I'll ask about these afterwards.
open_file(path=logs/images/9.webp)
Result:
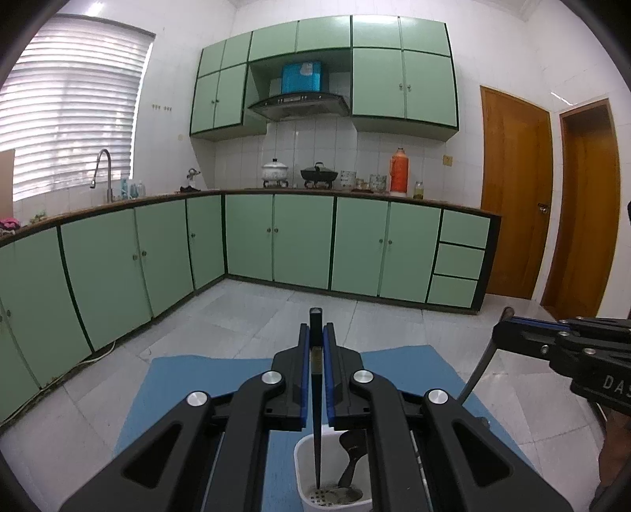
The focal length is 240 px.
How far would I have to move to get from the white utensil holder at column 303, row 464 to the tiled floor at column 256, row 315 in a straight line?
roughly 1.47 metres
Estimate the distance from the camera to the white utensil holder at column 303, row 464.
roughly 0.14 metres
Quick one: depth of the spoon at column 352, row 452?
roughly 0.16 metres
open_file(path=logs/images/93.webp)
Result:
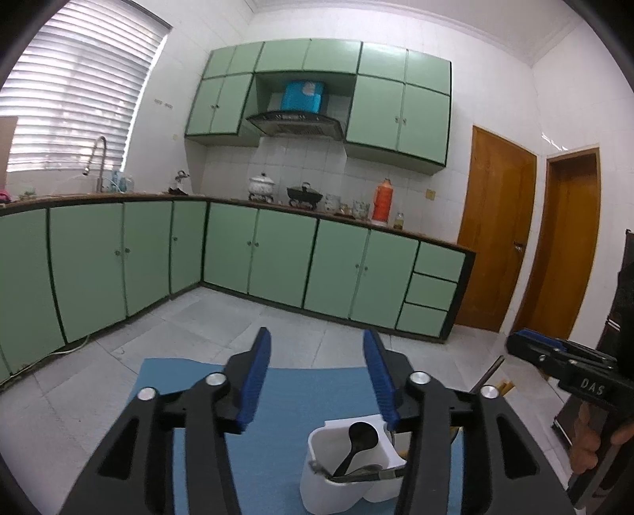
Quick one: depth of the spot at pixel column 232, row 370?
roughly 0.08 metres
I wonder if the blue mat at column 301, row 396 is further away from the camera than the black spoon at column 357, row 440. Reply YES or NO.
YES
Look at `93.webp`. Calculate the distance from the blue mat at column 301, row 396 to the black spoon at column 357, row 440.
roughly 0.21 metres
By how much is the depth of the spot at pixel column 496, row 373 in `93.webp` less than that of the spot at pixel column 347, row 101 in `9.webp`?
0.48 metres
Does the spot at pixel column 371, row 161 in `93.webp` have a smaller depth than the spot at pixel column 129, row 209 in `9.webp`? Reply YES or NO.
NO
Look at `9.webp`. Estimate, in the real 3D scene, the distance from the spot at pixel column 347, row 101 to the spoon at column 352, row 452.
roughly 2.39 metres
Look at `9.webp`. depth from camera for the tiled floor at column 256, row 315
roughly 1.55 metres
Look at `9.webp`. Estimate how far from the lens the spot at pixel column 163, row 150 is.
roughly 1.64 metres
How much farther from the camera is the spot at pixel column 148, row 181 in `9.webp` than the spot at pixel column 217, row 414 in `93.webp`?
1.51 metres
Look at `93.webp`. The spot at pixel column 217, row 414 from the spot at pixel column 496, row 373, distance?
roughly 2.04 metres
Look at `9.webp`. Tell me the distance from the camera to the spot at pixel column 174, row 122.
roughly 1.66 metres
